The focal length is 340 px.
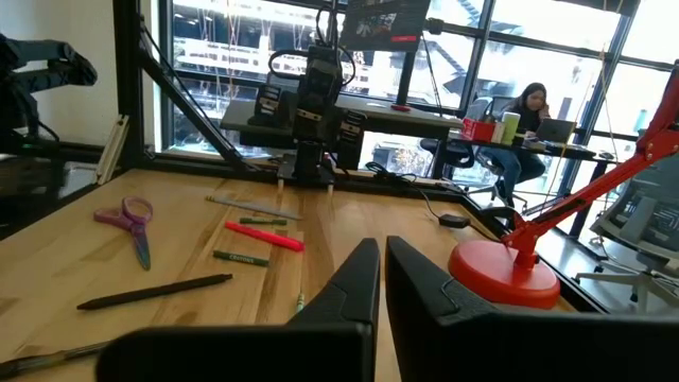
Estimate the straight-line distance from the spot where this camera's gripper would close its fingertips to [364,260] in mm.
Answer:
24

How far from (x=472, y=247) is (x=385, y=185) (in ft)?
1.085

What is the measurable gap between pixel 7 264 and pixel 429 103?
11.385ft

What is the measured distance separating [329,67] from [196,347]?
0.582m

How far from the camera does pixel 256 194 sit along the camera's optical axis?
2.207ft

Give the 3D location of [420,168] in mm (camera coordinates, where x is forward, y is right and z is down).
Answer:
(3444, 756, -258)

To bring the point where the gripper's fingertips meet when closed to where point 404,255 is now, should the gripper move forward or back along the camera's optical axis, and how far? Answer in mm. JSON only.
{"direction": "back", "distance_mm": 21}

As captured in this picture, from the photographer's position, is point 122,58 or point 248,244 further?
point 122,58

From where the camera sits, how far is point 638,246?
82.73 inches

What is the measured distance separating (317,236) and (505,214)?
1.305 feet

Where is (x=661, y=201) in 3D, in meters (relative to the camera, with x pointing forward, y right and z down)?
(2.047, 1.899, 0.042)

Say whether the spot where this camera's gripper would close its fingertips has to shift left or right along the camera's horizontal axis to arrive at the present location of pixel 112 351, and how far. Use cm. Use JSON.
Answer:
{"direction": "left", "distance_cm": 3.5}

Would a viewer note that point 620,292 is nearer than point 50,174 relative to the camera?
No

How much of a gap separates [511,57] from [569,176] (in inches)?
52.24

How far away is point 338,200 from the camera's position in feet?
2.341

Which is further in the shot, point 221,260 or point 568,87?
point 568,87

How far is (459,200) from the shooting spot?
0.812 meters

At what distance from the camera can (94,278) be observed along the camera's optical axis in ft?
1.205

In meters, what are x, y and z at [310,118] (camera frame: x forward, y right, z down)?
(0.583, -0.059, -0.128)

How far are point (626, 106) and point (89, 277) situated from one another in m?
4.843

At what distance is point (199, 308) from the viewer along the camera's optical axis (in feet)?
1.155

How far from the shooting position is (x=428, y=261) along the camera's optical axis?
86 millimetres

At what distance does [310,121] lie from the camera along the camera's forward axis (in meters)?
0.584

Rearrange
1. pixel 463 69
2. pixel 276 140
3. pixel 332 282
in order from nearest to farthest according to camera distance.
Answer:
pixel 332 282
pixel 276 140
pixel 463 69

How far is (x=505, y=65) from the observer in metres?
3.453

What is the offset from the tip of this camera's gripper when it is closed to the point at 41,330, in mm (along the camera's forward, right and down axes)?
(187, -273, 100)

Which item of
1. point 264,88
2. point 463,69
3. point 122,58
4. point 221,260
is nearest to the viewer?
point 221,260
